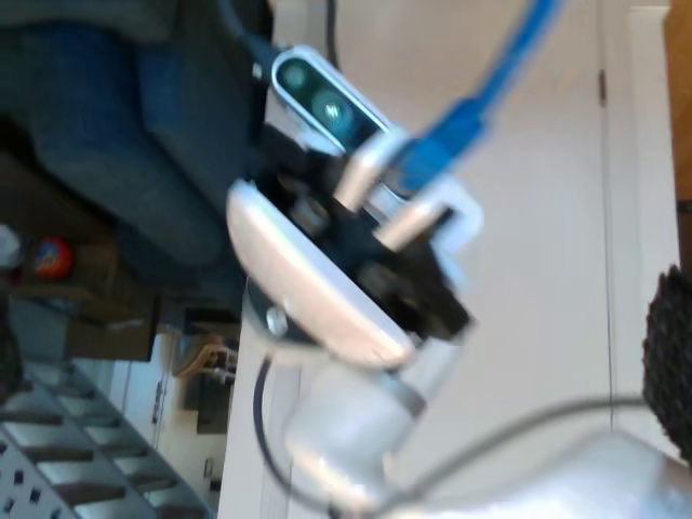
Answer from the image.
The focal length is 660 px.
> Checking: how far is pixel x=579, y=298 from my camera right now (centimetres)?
It's 135.6cm away.
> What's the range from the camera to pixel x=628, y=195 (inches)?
Around 56.1in.
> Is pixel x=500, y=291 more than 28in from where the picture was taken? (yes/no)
Yes.
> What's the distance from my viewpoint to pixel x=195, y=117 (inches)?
Maybe 39.2in.
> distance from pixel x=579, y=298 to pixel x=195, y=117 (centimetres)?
Somewhere around 84.1cm.
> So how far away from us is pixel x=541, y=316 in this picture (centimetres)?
Roughly 134.5cm.
